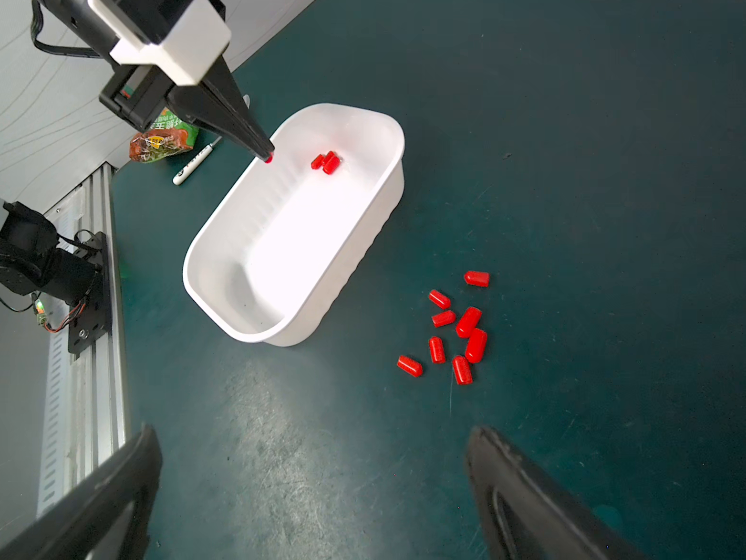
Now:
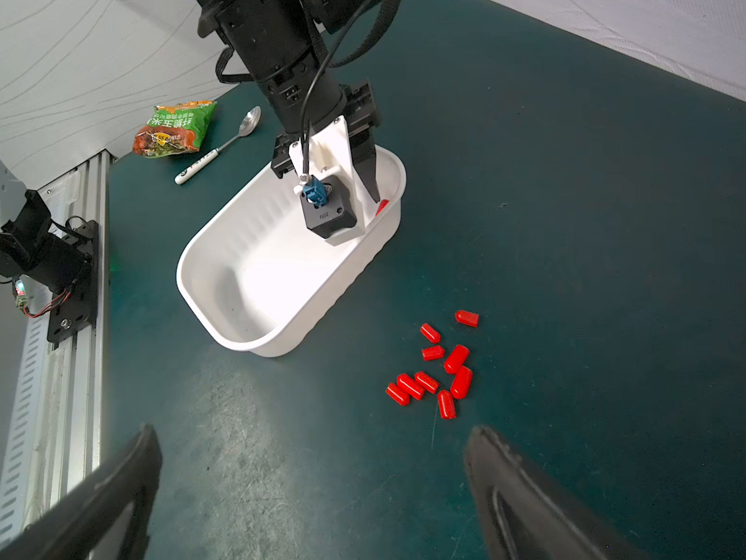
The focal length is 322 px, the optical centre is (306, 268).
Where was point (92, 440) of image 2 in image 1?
[117, 442]
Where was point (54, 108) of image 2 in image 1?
[51, 128]
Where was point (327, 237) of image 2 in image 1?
moved
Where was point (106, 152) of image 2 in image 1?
[106, 164]
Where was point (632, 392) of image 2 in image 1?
[664, 335]
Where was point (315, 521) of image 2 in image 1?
[336, 500]
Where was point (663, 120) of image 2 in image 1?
[679, 38]
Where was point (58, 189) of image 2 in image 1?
[67, 206]
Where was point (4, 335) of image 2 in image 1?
[30, 352]
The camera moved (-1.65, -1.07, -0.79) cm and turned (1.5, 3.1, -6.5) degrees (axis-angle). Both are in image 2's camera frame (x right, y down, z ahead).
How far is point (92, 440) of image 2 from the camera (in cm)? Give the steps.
In image 1: (117, 442)
Lens distortion: small, but non-square pixels can throw off triangulation
Estimated depth ≈ 35.5 cm
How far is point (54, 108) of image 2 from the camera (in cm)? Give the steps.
In image 1: (51, 128)
Lens distortion: small, but non-square pixels can throw off triangulation
Estimated depth ≈ 61.2 cm
